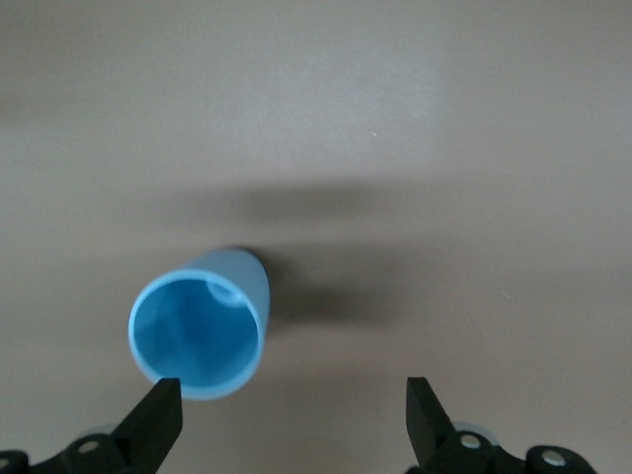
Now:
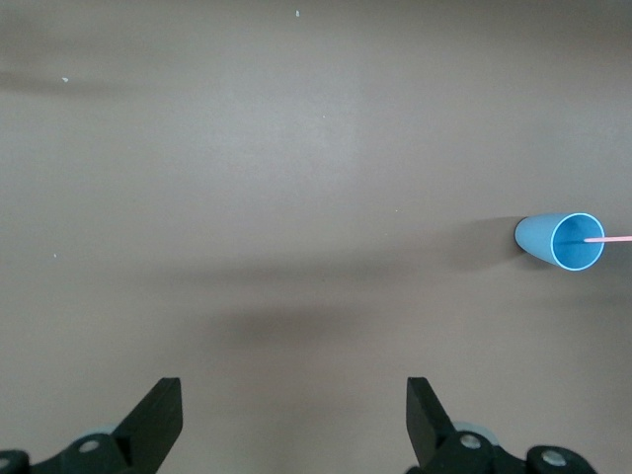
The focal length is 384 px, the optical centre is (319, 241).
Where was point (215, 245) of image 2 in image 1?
hidden
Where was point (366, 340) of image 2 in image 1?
out of view
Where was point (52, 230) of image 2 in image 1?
out of view
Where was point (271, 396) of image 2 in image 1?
out of view
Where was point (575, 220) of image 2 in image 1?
out of view
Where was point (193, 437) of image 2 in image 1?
out of view
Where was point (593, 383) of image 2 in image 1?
out of view
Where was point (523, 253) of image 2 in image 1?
out of view
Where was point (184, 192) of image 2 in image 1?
[138, 285]
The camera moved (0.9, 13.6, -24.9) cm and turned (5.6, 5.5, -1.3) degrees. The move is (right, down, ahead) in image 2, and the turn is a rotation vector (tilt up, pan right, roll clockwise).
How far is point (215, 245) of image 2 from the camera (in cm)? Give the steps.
Match in image 1: hidden, so can't triangulate
Estimated depth ~ 57.1 cm
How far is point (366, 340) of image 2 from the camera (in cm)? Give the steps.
Match in image 1: out of view, so can't triangulate
Estimated depth ~ 61.4 cm
